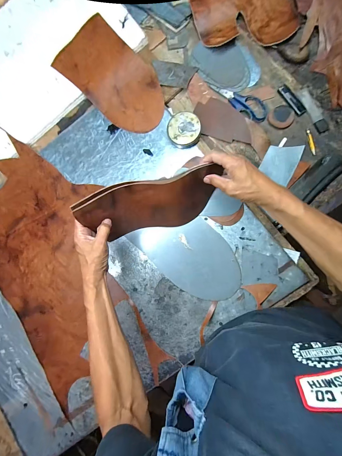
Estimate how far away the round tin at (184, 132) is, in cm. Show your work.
Edge pixels: (184, 111), (184, 148)
True span across the view ≈ 8.6 cm
Span in pixels = 148 - 111 = 37 px
Focal length ≈ 220 px
Depth = focal length · true span / span in pixels = 220 · 8.6 / 37 = 51.1 cm
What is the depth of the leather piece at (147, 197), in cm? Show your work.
Edge pixels: (70, 208), (223, 173)
True span across the view ≈ 32.4 cm
Span in pixels = √((223 - 70)² + (208 - 173)²) = 157 px
Depth = focal length · true span / span in pixels = 220 · 32.4 / 157 = 45.4 cm
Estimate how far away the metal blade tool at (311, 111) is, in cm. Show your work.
Edge pixels: (302, 88), (325, 132)
True span across the view ≈ 11.3 cm
Span in pixels = √((325 - 302)² + (132 - 88)²) = 50 px
Depth = focal length · true span / span in pixels = 220 · 11.3 / 50 = 49.7 cm
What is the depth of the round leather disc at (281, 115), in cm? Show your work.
Edge pixels: (267, 116), (295, 116)
True span across the view ≈ 6.4 cm
Span in pixels = 295 - 267 = 28 px
Depth = focal length · true span / span in pixels = 220 · 6.4 / 28 = 50.3 cm
